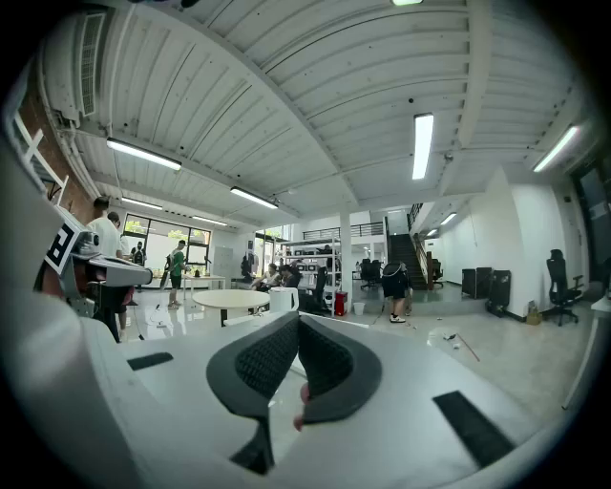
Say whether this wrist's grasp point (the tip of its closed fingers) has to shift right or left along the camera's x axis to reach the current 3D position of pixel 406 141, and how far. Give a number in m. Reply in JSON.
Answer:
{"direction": "right", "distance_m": 1.422}

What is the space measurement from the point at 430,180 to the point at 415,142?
1782mm

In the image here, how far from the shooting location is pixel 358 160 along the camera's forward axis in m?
2.054

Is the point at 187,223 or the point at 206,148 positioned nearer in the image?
the point at 206,148

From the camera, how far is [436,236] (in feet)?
13.971

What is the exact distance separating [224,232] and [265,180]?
3570 mm

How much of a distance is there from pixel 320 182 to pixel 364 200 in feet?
4.313

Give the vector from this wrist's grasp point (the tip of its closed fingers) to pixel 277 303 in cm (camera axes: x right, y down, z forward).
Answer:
(-15.1, 30.0, 70.7)

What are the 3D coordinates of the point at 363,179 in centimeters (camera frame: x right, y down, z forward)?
(113.9, -124.2, 253.1)

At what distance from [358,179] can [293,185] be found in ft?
4.272

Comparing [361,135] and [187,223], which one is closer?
[361,135]

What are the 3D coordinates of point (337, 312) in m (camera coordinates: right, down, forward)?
(0.746, 1.542, 2.998)

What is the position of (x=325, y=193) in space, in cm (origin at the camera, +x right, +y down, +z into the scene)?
(47.9, -114.4, 316.8)

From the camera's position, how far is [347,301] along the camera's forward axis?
10.381 ft

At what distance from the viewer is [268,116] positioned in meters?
1.338

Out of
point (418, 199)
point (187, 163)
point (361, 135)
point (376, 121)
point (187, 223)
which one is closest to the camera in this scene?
point (376, 121)

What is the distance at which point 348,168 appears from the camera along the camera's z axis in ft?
7.292

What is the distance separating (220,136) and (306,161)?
1343 millimetres

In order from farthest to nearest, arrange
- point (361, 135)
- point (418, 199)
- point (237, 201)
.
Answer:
point (237, 201), point (418, 199), point (361, 135)

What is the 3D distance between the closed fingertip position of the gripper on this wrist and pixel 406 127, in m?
2.297

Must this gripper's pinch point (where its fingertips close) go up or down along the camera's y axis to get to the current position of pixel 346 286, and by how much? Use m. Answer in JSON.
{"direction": "down", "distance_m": 0.968}

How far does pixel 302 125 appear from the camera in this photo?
4.277ft

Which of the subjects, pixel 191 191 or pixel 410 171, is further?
pixel 191 191

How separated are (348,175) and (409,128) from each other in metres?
1.284

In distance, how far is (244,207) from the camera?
152.20 inches

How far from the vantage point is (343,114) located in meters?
1.274

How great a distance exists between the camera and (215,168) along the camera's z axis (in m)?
2.167
